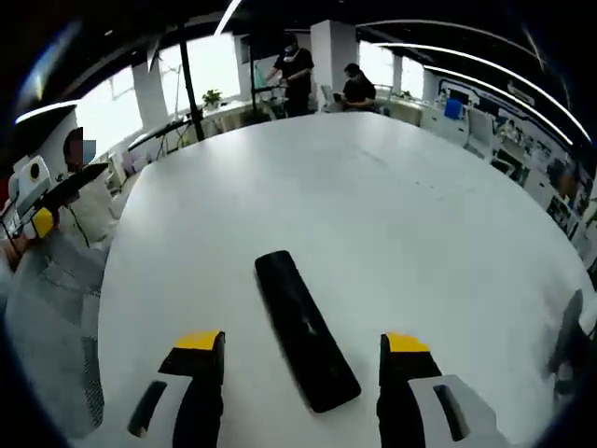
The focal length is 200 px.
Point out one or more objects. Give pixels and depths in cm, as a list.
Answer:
- black remote control (306, 329): 13.0 cm
- white tabletop (392, 215): 24.6 cm

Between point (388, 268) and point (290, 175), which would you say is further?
point (290, 175)

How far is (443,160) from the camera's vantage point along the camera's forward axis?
1.341 feet

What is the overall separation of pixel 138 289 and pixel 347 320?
24.2 centimetres

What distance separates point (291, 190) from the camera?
0.298 m

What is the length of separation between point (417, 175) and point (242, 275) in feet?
1.198

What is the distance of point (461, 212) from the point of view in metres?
0.246

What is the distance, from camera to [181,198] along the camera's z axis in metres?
0.317

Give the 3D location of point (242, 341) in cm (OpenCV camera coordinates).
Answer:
(-4.8, 8.5, 14.4)

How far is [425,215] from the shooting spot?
0.243 metres

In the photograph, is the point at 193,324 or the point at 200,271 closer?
the point at 193,324

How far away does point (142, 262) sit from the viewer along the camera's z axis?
21.0cm

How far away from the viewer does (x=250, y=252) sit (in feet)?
0.701

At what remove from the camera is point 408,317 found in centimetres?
14.7

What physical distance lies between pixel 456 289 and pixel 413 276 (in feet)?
0.185

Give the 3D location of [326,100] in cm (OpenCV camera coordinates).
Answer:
(42.2, -223.2, 257.4)

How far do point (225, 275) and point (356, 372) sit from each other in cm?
15.5

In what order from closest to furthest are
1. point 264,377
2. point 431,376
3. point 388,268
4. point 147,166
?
point 431,376 < point 264,377 < point 388,268 < point 147,166
